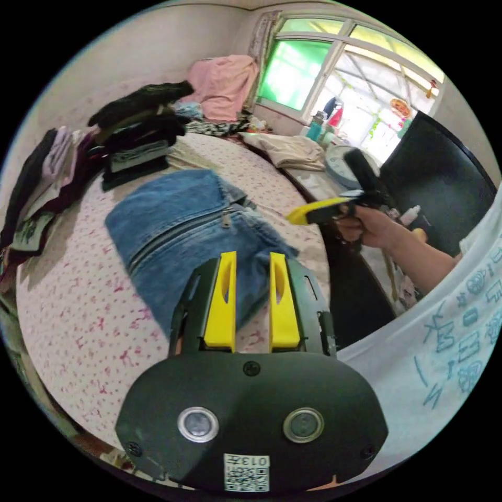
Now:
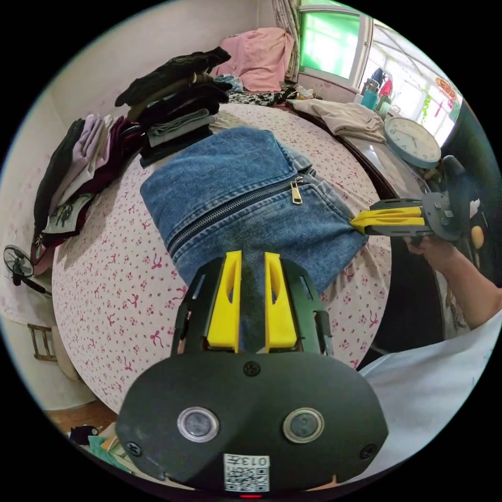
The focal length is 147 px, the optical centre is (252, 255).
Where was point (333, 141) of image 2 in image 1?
[275, 174]
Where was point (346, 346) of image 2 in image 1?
hidden
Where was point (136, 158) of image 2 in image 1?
[96, 181]
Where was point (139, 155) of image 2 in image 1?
[99, 179]
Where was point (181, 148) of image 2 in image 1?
[139, 176]
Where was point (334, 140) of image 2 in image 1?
[277, 172]
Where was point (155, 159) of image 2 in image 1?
[115, 185]
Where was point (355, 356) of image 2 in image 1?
hidden
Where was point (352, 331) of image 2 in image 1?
hidden
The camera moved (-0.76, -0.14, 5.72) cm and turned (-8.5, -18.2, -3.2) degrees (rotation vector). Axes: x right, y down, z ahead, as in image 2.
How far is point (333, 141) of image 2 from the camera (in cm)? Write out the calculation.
In image 1: (275, 174)
Lens distortion: too large to triangulate
Depth ≈ 40.4 cm
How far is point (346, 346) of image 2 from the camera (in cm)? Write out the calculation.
In image 1: hidden, so can't triangulate
Depth ≈ 20.8 cm
